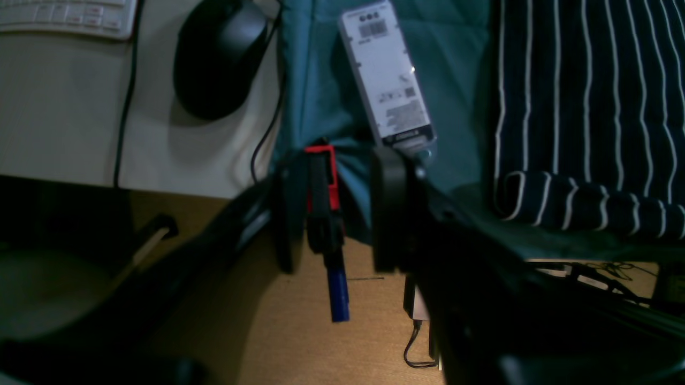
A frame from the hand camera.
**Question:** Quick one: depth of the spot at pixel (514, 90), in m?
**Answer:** 0.253 meters

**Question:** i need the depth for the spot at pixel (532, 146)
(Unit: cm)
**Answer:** 25.0 centimeters

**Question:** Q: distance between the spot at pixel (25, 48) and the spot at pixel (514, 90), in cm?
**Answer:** 45.7 centimeters

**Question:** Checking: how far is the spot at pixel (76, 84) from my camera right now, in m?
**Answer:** 0.267 meters

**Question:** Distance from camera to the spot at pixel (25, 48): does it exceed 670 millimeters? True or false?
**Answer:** False

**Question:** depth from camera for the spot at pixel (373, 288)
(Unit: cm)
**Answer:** 103.0 centimeters

